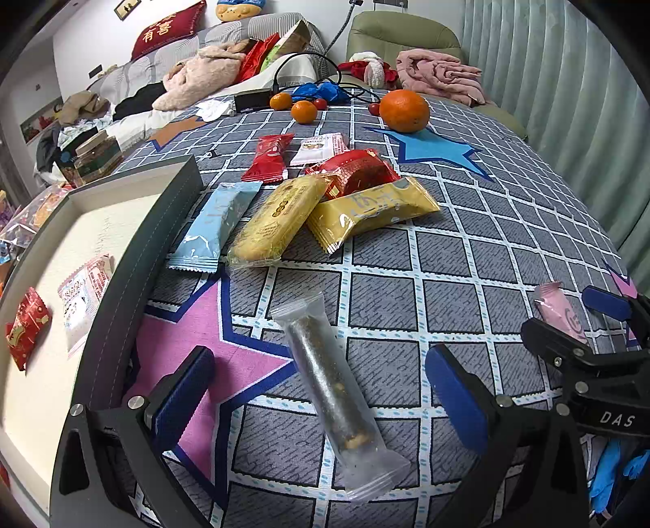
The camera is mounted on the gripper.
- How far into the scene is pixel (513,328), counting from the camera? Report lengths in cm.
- 11.5 cm
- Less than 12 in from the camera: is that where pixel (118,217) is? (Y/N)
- Y
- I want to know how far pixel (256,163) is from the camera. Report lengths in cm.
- 19.2 cm
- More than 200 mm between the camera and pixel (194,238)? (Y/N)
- N
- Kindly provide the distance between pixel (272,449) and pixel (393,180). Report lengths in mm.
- 187 mm
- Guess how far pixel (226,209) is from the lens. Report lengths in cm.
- 15.8 cm
